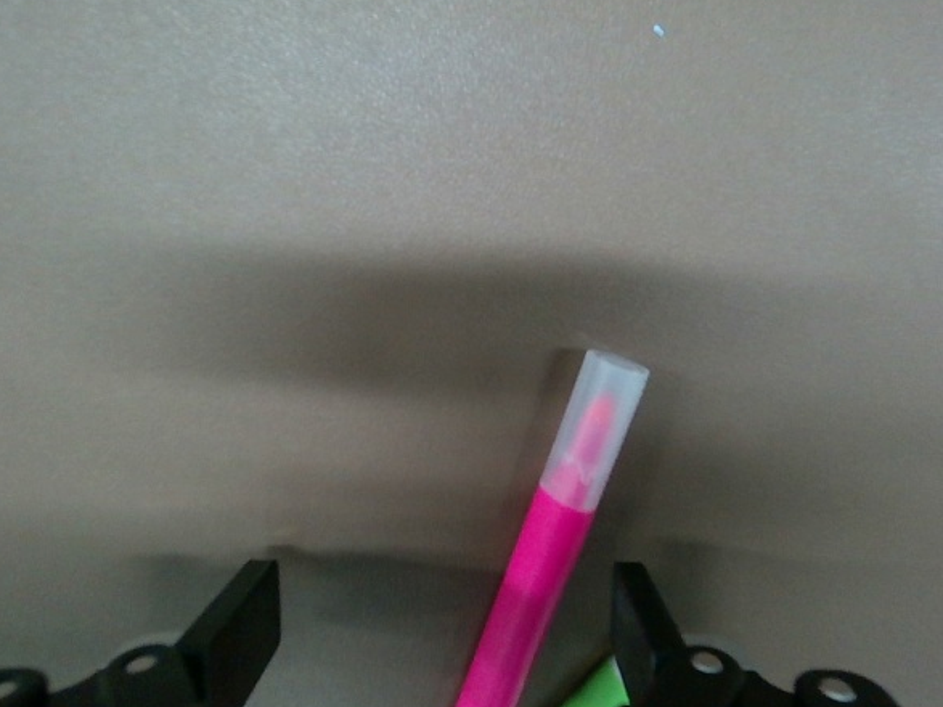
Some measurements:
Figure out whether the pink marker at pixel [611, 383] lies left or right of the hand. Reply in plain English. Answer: Compared with the jaws, the pink marker at pixel [611, 383] is off to the right.
